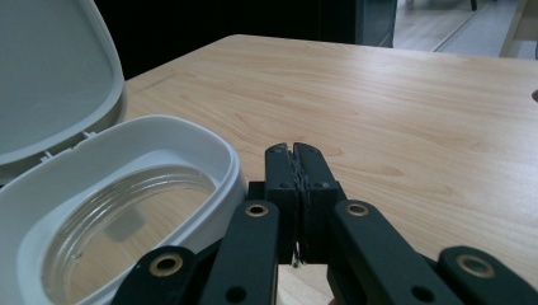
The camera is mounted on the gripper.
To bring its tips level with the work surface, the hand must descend 80 millimetres.
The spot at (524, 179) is 0 millimetres above the work surface.
